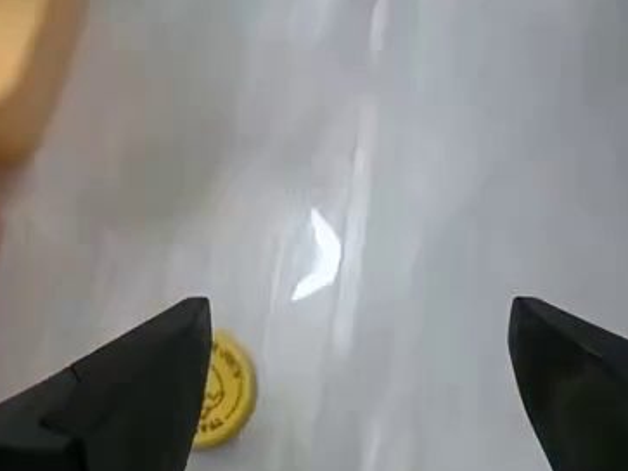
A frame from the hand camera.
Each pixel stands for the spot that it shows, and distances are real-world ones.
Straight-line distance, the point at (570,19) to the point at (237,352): 38.1cm.
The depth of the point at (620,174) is 41.4cm.
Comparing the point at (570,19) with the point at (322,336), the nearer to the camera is the point at (322,336).
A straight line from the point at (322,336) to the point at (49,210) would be 19.0cm long.
